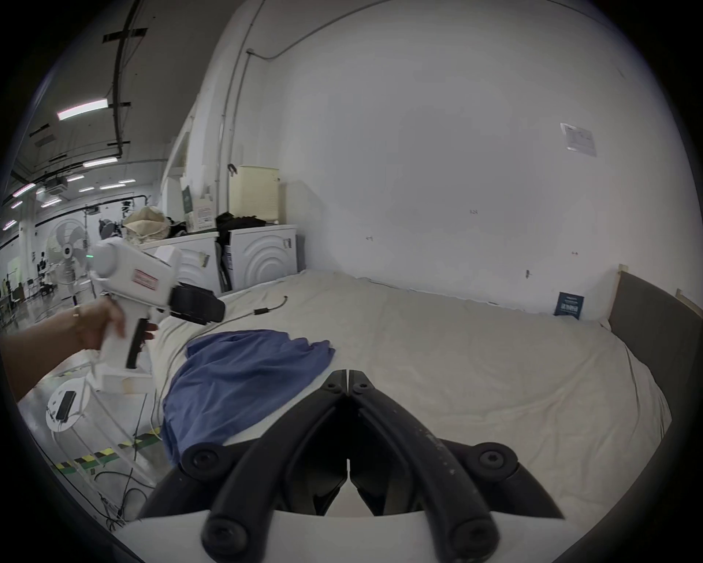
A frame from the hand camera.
Distance of point (404, 316) from the lens?
It's about 2.6 ft away.
Depth comparison between point (297, 235) and point (346, 147): which is farther?
Point (297, 235) lies farther out.
What distance separates point (460, 215) from the camera?
About 3.2 ft.
